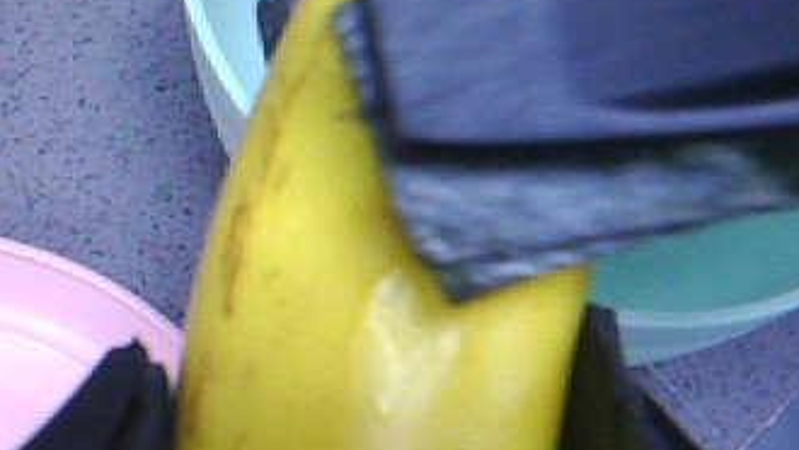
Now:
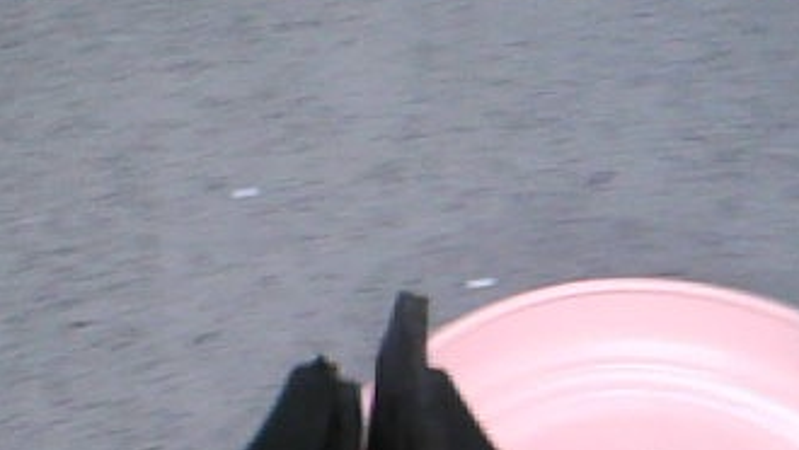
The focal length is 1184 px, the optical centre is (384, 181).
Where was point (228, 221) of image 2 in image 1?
out of view
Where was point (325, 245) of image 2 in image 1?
out of view
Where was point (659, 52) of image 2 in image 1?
out of view
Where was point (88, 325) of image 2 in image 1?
out of view
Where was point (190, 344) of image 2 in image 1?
out of view
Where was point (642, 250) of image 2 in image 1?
out of view
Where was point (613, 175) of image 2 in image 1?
out of view
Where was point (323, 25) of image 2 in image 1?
out of view
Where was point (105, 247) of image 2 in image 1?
out of view
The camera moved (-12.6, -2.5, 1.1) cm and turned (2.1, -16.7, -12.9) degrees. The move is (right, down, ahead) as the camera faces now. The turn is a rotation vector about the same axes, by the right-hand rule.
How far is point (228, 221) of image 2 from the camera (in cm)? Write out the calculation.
Same point in image 1: out of view, so can't triangulate
Depth ≈ 34.1 cm
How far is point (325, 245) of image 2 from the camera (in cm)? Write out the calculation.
Same point in image 1: out of view, so can't triangulate
Depth ≈ 33.9 cm
